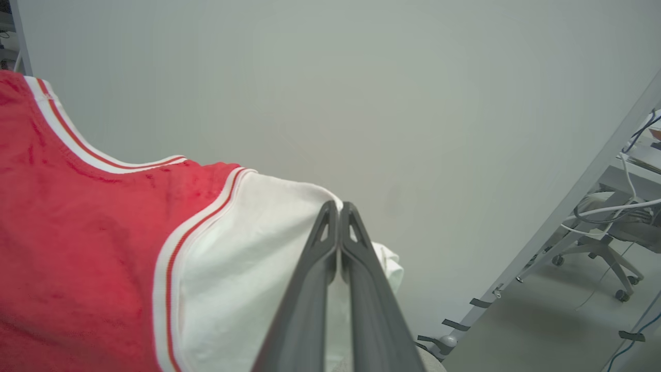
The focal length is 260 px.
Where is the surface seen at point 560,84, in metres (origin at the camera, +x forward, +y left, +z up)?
(0.352, -0.334, 0.144)

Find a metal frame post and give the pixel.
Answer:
(557,222)

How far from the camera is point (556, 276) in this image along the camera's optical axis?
1.527m

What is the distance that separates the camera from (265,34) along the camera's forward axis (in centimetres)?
41.9

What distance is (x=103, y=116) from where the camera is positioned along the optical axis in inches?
20.99

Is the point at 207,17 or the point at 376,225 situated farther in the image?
the point at 376,225

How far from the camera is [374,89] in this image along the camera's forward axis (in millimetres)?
423

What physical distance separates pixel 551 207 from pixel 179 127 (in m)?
0.740

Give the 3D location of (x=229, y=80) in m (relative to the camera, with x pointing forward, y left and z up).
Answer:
(0.469, 0.185, 0.194)

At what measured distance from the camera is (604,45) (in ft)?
1.026

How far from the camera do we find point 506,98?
1.256ft

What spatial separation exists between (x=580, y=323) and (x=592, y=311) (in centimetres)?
19.6

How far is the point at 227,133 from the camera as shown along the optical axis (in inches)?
20.43

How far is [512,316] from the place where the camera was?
1.158 metres

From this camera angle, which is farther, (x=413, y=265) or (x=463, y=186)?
(x=413, y=265)

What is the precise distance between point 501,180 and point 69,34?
859 millimetres

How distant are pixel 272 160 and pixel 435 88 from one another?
12.94 inches
